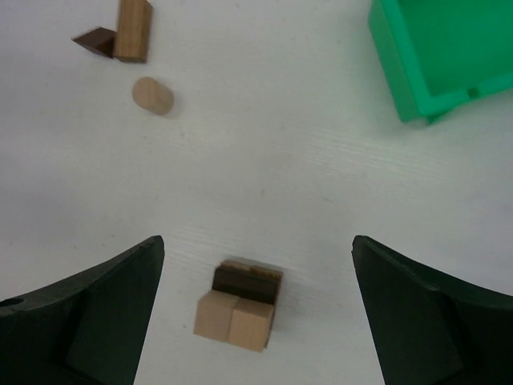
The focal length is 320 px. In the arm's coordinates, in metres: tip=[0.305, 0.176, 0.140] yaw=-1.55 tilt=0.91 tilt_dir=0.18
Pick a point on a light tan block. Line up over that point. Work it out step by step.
Light tan block: pixel (250, 328)
Going straight down, the gripper lands at: (295, 218)
Gap right in the picture ≈ -0.030 m
Gap up in the picture ≈ -0.084 m
Picture right, in the arm's axes = (cos(yaw), sin(yaw)) = (cos(-1.55), sin(-1.55)) = (0.021, -1.000)
Picture up, in the arm's axes = (-sin(yaw), cos(yaw)) = (1.000, 0.021)
Move = gap right * picture right + gap up * picture up = -0.030 * (0.021, -1.000) + (-0.084) * (1.000, 0.021) = (-0.085, 0.028) m
Target = tip + move = (0.305, 0.176) + (-0.085, 0.028) = (0.220, 0.204) m
Length of the move = sqrt((-0.085)^2 + 0.028^2) = 0.089 m
Lined up before the move (within 0.02 m)? 0.089 >= 0.02, so no
